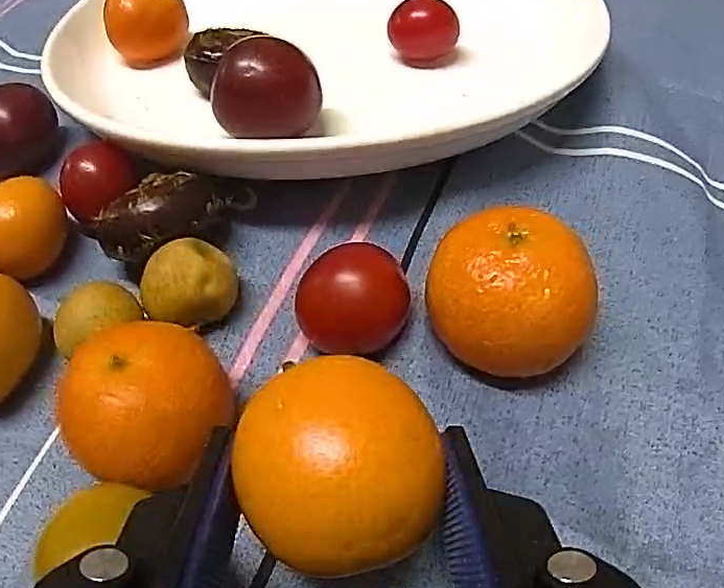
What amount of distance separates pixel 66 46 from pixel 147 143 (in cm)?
12.0

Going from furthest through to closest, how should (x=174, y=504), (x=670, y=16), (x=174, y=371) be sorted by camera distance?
(x=670, y=16) > (x=174, y=371) > (x=174, y=504)

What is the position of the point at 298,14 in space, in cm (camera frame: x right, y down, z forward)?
(-3.3, -14.9, 32.0)

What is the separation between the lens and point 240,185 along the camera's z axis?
0.725 feet

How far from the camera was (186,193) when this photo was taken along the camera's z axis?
0.619 ft

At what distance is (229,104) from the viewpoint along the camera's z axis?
0.214m

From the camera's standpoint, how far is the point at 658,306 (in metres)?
0.183

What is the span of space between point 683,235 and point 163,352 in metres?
0.170

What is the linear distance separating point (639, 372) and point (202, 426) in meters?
0.119

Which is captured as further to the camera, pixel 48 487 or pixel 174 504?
pixel 48 487

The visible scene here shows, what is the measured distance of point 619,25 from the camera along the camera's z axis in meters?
0.312

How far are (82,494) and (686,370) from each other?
0.528 ft

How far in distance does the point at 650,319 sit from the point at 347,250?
94 millimetres

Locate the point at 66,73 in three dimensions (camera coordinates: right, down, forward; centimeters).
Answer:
(-12.8, -9.5, 24.6)

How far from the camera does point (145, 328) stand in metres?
0.149

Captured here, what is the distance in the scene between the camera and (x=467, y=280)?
158mm

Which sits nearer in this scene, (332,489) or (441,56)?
(332,489)

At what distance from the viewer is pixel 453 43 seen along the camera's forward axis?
0.263m

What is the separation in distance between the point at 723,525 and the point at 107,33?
1.092 ft

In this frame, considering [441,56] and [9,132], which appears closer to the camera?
[9,132]

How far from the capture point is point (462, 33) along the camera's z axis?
0.956 feet

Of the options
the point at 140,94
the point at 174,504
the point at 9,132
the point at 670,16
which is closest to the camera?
the point at 174,504

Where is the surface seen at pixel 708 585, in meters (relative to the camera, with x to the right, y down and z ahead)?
(0.083, 0.070, 0.127)
